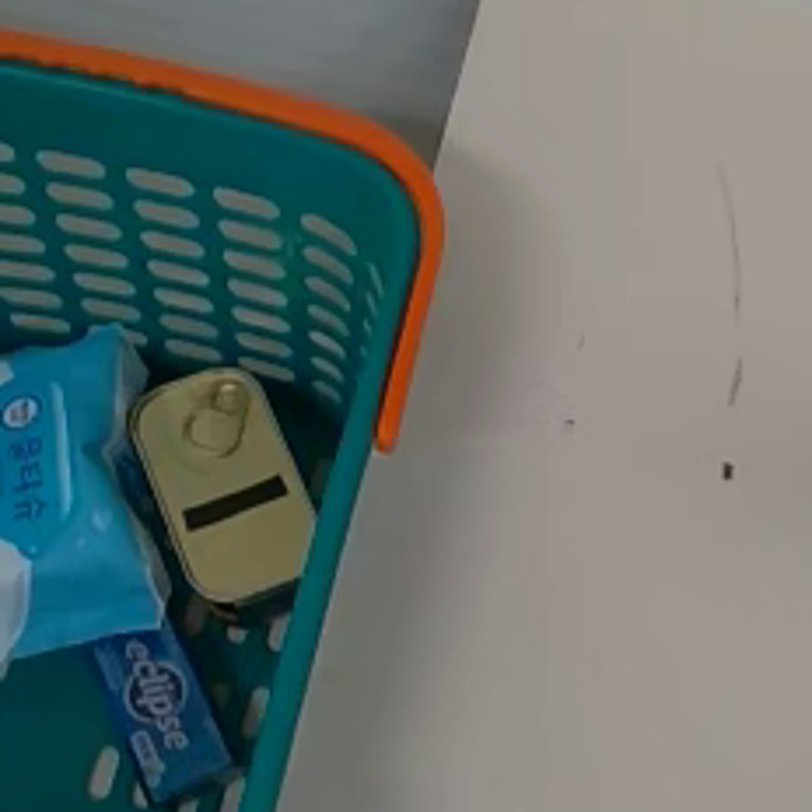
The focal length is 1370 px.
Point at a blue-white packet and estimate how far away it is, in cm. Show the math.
Pixel: (40, 530)
Endpoints: (32, 346), (59, 646)
Apparent span = √((59 - 32)² + (646 - 346)²) = 301 px
Real span ≈ 12.7 cm
Distance = focal length × real span / apparent span = 1370 × 12.7 / 301 = 57.8 cm
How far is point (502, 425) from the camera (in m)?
0.485
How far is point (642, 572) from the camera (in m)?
0.468
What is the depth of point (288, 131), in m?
0.471
